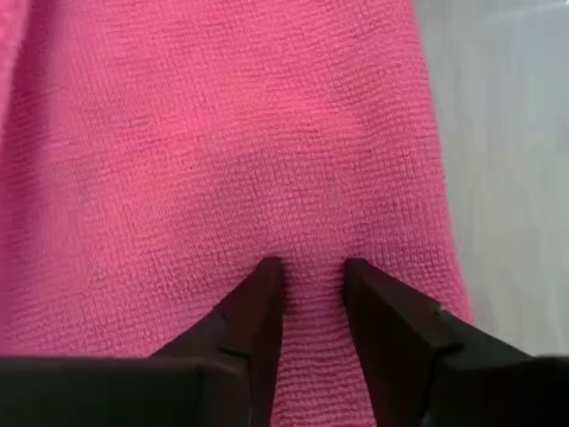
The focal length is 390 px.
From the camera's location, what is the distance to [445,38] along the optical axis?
11.1 centimetres

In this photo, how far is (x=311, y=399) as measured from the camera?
0.325 ft

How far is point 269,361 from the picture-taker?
0.240 ft

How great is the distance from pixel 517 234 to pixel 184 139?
94 mm

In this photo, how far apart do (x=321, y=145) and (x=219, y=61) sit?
0.038m

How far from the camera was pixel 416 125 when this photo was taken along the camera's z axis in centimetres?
10.2

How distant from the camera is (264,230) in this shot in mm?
102

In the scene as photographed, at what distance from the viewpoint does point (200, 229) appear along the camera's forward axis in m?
0.102

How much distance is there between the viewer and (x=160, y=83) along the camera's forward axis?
10.9cm

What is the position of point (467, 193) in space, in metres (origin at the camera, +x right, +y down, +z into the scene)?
(0.050, -0.005, 0.104)

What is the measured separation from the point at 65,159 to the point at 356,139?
0.266 ft

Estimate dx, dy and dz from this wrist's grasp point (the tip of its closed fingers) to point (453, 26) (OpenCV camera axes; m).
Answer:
(0.040, -0.074, 0.001)

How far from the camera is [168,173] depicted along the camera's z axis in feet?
0.340

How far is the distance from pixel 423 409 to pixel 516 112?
0.282 feet

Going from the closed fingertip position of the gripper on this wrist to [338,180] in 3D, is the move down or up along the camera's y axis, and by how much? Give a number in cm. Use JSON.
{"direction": "up", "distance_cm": 2.9}

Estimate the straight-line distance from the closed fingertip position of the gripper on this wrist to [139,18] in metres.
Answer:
0.092

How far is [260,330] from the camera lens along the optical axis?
66mm

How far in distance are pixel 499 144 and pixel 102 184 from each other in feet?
0.362

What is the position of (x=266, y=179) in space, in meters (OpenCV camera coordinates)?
(-0.005, -0.009, 0.102)

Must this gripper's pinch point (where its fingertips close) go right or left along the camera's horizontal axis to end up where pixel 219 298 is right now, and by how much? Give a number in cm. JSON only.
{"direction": "left", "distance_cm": 2.6}

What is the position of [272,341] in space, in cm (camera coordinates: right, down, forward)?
(-0.2, 2.5, 7.6)
